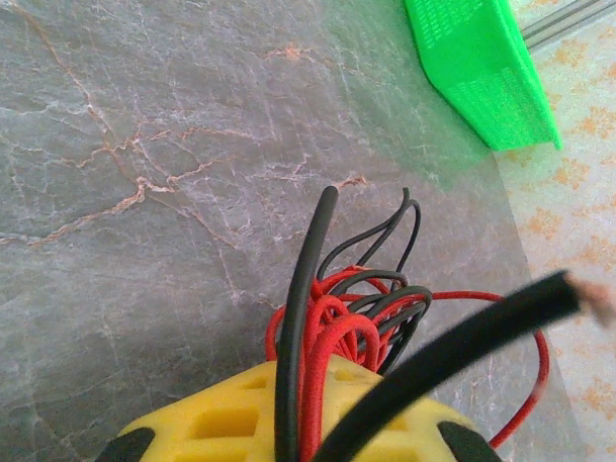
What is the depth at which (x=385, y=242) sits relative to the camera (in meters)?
0.269

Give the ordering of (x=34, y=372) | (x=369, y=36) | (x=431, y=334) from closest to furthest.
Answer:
(x=34, y=372) → (x=431, y=334) → (x=369, y=36)

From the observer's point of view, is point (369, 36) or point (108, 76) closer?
point (108, 76)

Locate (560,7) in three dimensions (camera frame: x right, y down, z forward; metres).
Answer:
(0.443, -0.392, 0.699)

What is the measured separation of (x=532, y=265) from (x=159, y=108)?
0.711 m

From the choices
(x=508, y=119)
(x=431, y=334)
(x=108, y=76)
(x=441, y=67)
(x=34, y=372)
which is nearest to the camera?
(x=34, y=372)

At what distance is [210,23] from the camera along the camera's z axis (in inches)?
7.57

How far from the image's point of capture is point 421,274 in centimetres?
29.9

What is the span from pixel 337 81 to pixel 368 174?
72 millimetres

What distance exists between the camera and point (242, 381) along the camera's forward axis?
78 millimetres

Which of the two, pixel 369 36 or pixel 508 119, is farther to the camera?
pixel 508 119

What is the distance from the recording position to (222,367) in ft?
0.459

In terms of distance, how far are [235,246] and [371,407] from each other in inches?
4.79

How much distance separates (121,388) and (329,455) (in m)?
0.085

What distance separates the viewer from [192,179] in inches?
6.10

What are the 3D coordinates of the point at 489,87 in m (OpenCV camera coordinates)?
(0.216, -0.171, 0.474)

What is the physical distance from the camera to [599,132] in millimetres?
664

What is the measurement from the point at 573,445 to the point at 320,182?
0.550 m

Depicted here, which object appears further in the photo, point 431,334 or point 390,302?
point 431,334

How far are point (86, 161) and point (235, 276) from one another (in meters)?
0.066

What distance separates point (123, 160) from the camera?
13.4cm

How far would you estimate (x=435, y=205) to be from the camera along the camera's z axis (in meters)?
0.371

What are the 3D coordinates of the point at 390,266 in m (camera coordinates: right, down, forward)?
(0.055, 0.023, 0.264)
